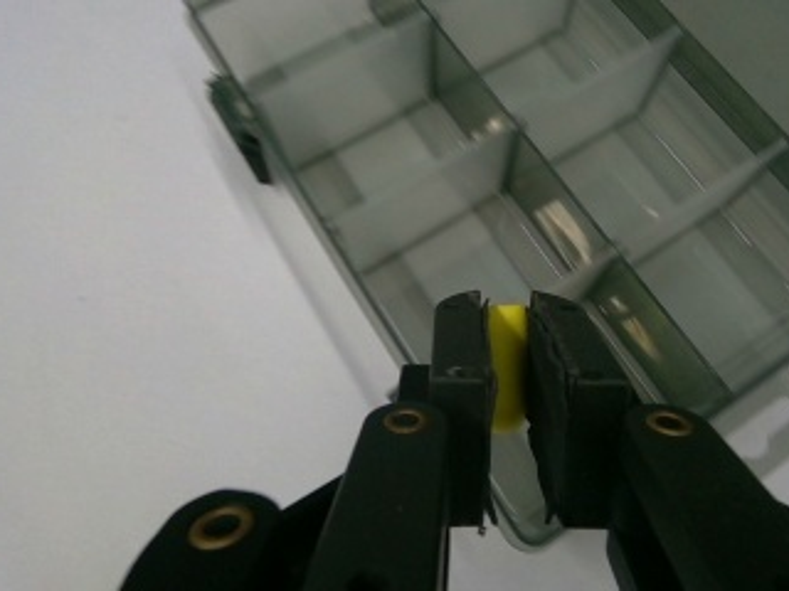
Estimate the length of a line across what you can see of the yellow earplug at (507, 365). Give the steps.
Physical size ≈ 2.1 cm
Endpoints: (507, 306), (507, 432)
Apparent size = 432 − 306 = 126 px
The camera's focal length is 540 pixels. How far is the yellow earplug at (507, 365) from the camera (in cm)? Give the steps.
Distance = focal length × physical size ÷ apparent size = 540 × 2.1 ÷ 126 = 9.0 cm
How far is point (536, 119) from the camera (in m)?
0.163
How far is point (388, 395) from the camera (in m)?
0.172
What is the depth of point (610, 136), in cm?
20.2
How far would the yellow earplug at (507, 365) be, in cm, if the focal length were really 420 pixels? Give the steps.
Distance = focal length × physical size ÷ apparent size = 420 × 2.1 ÷ 126 = 7.0 cm
